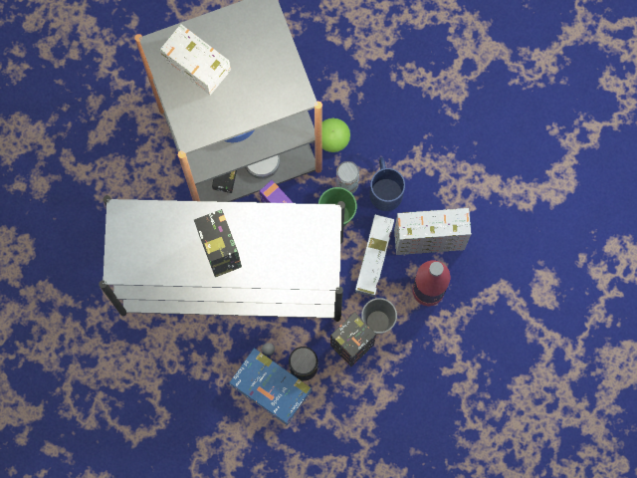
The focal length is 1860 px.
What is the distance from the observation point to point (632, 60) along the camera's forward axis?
4.468m

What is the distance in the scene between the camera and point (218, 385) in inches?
170.28

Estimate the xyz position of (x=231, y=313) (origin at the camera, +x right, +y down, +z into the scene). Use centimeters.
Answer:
(-20.3, 17.3, 434.6)

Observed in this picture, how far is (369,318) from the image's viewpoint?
435.0 centimetres

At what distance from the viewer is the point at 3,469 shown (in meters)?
4.290

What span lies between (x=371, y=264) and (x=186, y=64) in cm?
80.8

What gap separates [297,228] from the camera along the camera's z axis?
13.021 feet

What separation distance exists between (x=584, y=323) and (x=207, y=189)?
36.96 inches

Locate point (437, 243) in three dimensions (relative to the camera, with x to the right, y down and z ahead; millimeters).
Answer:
(273, 10, 4270)

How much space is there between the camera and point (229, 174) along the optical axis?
14.312ft

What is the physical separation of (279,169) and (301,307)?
0.332m

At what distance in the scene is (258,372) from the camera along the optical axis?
13.997 ft

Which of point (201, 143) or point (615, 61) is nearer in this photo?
point (201, 143)

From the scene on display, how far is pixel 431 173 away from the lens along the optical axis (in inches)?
173.91

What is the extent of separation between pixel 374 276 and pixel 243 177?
39.1cm

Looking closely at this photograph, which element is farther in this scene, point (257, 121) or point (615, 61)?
point (615, 61)
